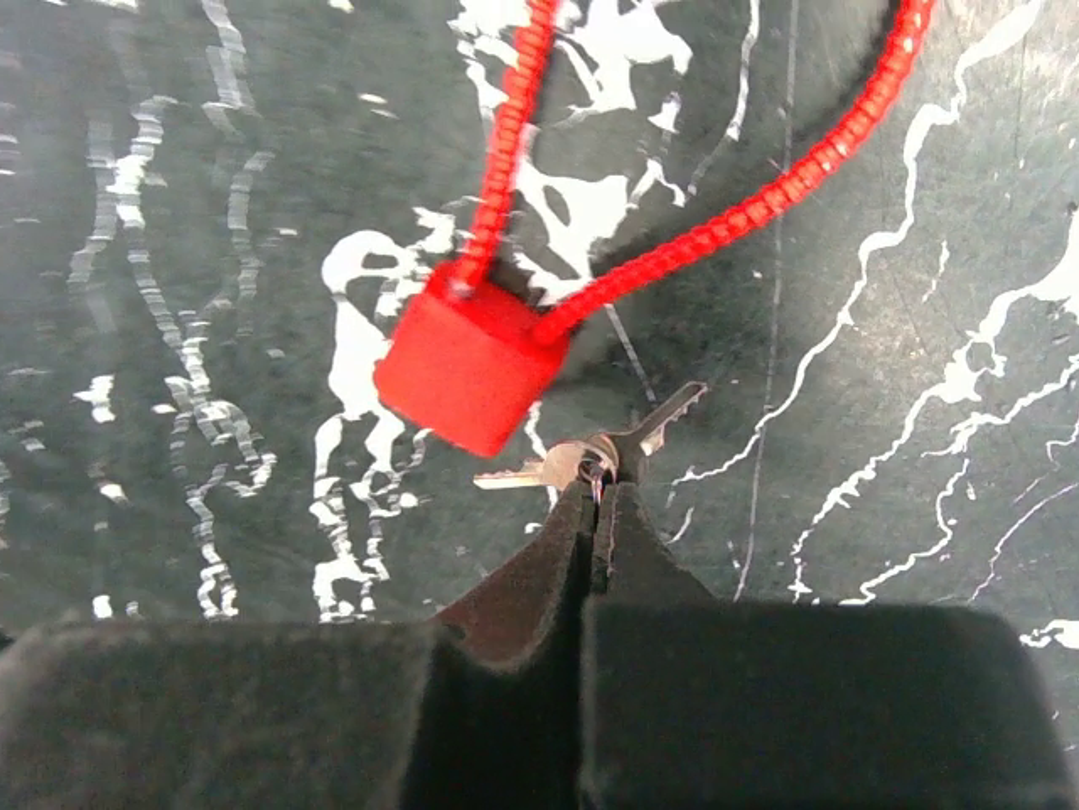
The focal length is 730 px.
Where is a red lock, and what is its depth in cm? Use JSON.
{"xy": [466, 370], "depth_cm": 15.4}
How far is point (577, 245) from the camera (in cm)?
15.7
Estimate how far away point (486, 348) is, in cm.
15.1
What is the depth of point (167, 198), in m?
0.168
